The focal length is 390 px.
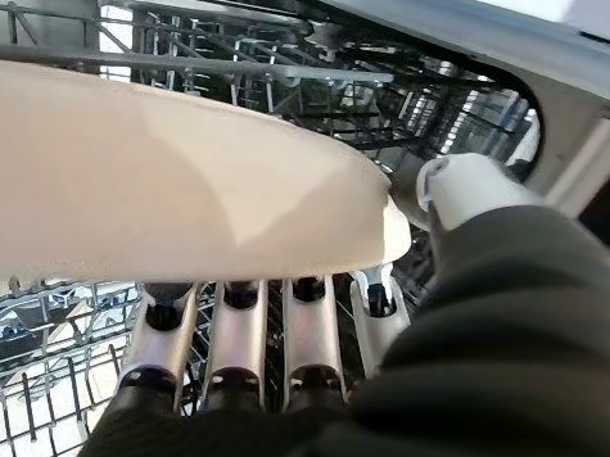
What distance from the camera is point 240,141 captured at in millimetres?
82

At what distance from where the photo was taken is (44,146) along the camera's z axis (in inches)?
2.52

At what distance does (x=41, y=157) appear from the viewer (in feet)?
0.210

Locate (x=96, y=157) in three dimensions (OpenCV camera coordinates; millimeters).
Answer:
(-38, -13, 68)

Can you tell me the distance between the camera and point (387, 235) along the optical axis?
0.105 metres

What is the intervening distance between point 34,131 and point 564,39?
0.701 feet

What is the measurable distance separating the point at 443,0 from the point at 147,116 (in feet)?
0.665

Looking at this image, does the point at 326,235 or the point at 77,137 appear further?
the point at 326,235

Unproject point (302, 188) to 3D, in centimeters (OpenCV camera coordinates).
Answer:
(-0.1, -1.0, 9.1)

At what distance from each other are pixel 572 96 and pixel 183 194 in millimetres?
197

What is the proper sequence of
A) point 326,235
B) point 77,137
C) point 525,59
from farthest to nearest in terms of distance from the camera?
point 525,59
point 326,235
point 77,137

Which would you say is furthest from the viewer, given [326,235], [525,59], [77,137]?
[525,59]

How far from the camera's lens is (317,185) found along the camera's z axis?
9.3cm

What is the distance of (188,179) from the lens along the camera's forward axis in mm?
76

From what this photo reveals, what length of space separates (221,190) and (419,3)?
0.668 feet

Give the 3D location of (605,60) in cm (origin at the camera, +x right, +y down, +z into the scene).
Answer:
(12.9, -7.3, 17.6)

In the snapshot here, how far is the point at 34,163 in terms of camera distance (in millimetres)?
64

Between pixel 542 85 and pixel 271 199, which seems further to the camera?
pixel 542 85

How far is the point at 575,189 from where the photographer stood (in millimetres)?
199

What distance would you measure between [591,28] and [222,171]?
0.148 meters

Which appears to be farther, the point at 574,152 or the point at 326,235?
the point at 574,152

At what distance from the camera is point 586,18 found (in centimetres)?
14.4

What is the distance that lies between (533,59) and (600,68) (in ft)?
0.088
